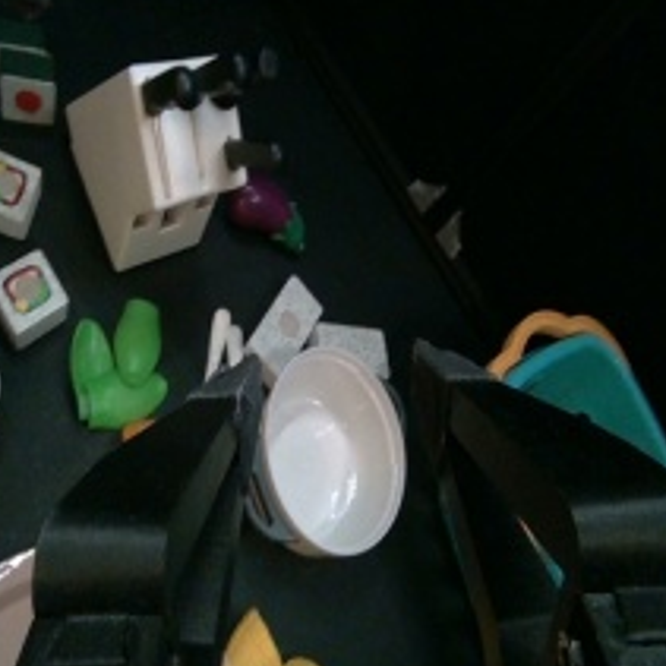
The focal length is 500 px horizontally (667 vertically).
How far off is the surface at (x=613, y=503) from the surface at (x=509, y=440) (centimetres)? A rough figure will do. -> roughly 2 cm
What's the range from the camera to the surface at (x=553, y=503) (centimetres)? A rough figure will do. -> roughly 8 cm
Is the surface at (x=613, y=503) nearer the camera than the surface at (x=219, y=585) is? -> yep
Distance of the surface at (x=550, y=519) from the lens (centimetres)? A rough figure will do. -> roughly 8 cm
what is distance between the surface at (x=140, y=557) and the surface at (x=550, y=519)
Use centimetres. A rough figure will do. -> roughly 6 cm
